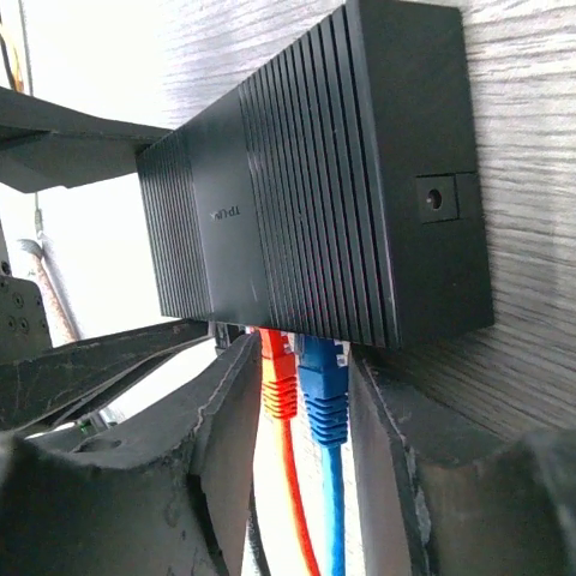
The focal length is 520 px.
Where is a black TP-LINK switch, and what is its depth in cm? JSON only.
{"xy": [312, 185], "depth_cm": 11.3}
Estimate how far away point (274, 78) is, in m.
0.12
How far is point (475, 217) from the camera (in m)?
0.11
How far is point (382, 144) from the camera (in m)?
0.10
